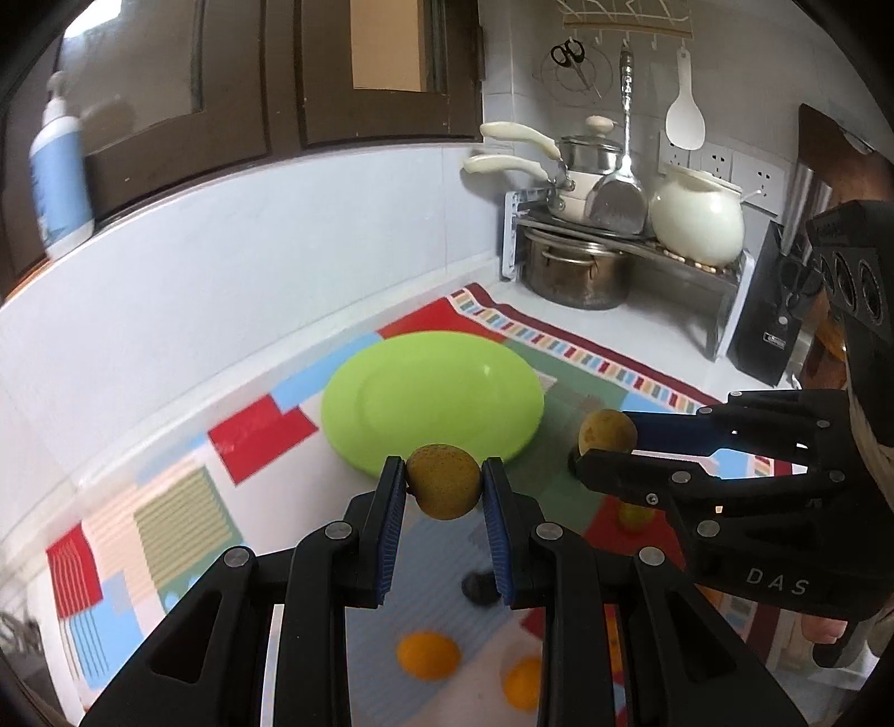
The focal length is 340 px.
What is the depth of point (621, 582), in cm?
6.1
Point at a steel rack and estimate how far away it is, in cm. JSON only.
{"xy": [632, 234], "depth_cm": 42.2}
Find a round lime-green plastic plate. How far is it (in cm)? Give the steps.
Pixel: (429, 400)
Edges: (320, 414), (542, 387)
Apparent size = √((542 - 320)² + (414 - 387)²) = 224 px
Real size ≈ 22.0 cm
Distance from the camera = focal length · real size / apparent size = 340 · 22.0 / 224 = 33.4 cm
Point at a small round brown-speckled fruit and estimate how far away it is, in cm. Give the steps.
Pixel: (443, 481)
Edges: (441, 443), (447, 520)
Apparent size = √((447 - 441)² + (520 - 443)²) = 77 px
Real size ≈ 2.6 cm
Distance from the camera = focal length · real size / apparent size = 340 · 2.6 / 77 = 11.5 cm
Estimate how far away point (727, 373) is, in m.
0.374
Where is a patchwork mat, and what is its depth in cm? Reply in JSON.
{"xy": [263, 437], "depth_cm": 30.9}
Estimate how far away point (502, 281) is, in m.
0.599
